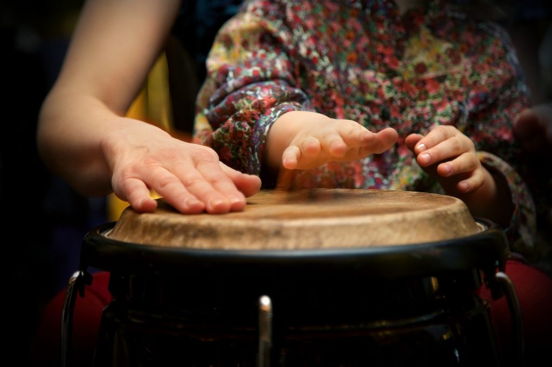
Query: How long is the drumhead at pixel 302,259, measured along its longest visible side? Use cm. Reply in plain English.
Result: Roughly 31.8cm.
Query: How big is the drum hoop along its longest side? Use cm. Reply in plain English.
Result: 31.4cm end to end.
